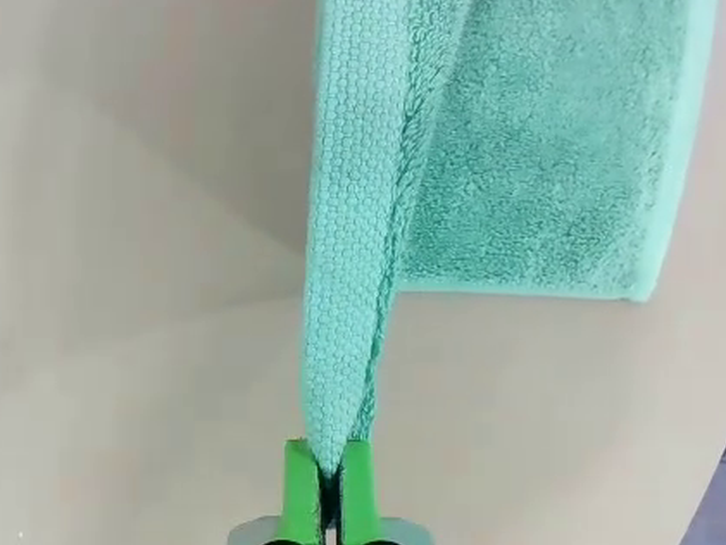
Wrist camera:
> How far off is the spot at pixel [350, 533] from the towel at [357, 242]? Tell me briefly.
Approximately 5.6 cm.
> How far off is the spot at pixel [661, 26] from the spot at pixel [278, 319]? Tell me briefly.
Approximately 23.7 cm.
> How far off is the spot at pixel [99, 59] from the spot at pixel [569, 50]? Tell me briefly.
Approximately 20.3 cm.
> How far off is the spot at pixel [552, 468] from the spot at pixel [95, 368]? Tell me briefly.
Approximately 27.2 cm.
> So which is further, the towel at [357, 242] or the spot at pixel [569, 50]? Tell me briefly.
The spot at pixel [569, 50], by depth.
